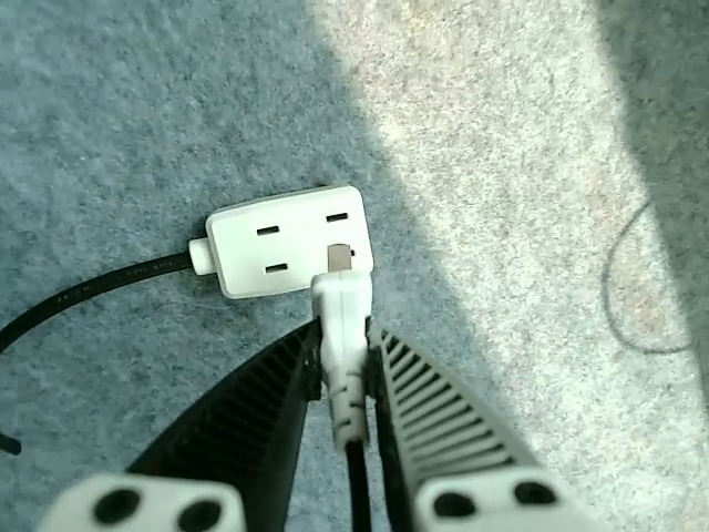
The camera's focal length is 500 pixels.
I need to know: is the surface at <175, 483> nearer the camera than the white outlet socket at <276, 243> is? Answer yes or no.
Yes
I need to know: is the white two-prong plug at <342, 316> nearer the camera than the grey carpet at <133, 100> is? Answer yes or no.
Yes
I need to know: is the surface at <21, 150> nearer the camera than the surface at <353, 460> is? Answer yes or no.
No
